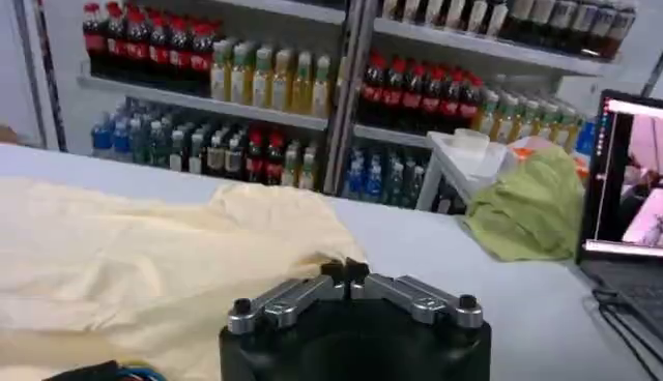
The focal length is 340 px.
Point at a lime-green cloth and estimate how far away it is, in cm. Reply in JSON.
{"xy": [521, 218], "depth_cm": 57.2}
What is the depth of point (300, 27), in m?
1.428
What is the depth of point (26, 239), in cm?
34.5
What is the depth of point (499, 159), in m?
0.940
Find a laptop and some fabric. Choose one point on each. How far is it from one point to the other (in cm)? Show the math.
Laptop: at (620, 242), depth ~ 50.3 cm
Fabric: at (127, 272), depth ~ 32.9 cm
Difference in the image plane ~ 62.3 cm
Depth difference = 50.3 - 32.9 = 17.4 cm
Total distance = sqrt(difference in the image plane**2 + depth difference**2) = sqrt(62.3**2 + 17.4**2) = 64.7 cm
